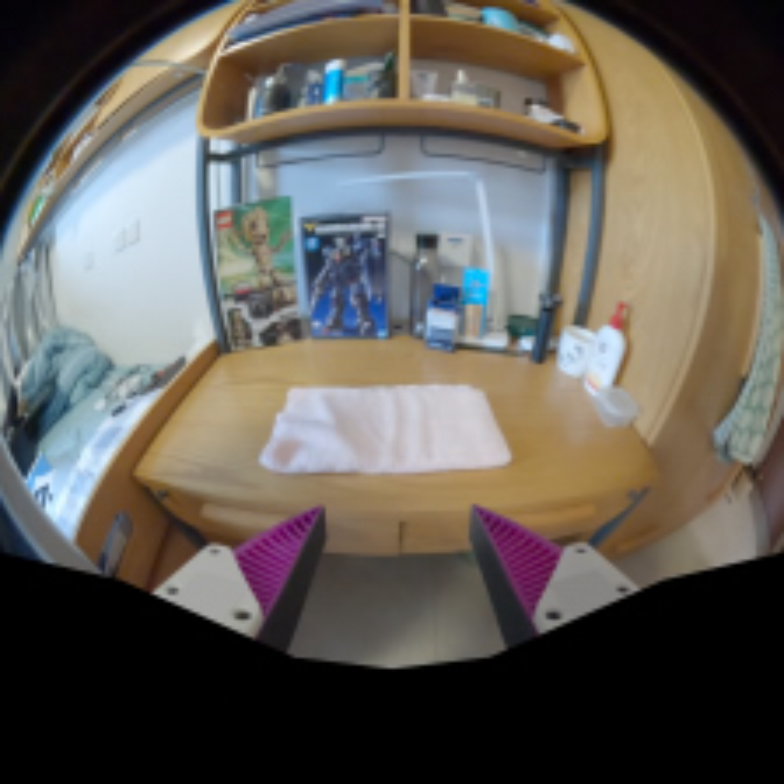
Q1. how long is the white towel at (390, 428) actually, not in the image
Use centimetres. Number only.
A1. 35.2

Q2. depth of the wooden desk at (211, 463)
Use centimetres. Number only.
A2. 40.5

